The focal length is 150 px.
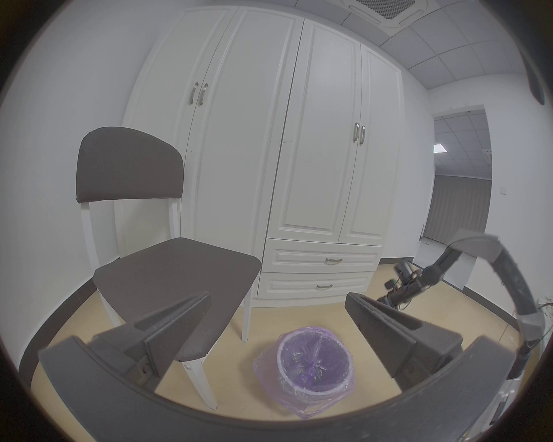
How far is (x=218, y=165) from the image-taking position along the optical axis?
581 millimetres

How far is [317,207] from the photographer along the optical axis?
0.714 m

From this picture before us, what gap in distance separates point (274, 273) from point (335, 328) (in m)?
0.485

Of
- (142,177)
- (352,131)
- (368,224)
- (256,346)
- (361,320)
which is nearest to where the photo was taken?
(361,320)

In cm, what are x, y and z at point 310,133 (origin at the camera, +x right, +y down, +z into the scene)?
(15.7, -40.9, 61.8)

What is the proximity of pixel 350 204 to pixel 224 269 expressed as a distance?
684 millimetres

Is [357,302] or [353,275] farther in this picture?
[353,275]

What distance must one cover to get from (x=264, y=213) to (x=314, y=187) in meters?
0.263

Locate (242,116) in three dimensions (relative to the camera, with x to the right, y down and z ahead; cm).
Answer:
(-14.3, -44.9, 54.7)

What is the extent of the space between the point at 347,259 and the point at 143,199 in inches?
43.99

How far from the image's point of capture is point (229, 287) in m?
0.325

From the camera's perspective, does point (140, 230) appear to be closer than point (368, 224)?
Yes

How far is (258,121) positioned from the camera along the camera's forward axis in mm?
565

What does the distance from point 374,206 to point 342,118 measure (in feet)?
1.722

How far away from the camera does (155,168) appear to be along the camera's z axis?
387 mm

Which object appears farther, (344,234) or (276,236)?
(344,234)

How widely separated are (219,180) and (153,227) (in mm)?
391

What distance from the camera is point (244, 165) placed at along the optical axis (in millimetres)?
602

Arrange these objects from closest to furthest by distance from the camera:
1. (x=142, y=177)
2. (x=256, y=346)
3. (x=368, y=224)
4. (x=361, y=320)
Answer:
(x=361, y=320)
(x=142, y=177)
(x=256, y=346)
(x=368, y=224)

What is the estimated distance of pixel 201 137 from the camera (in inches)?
21.10

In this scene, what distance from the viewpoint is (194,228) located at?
62.5 cm

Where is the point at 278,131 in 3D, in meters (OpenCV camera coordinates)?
(0.007, -0.391, 0.592)

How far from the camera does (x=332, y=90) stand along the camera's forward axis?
578mm
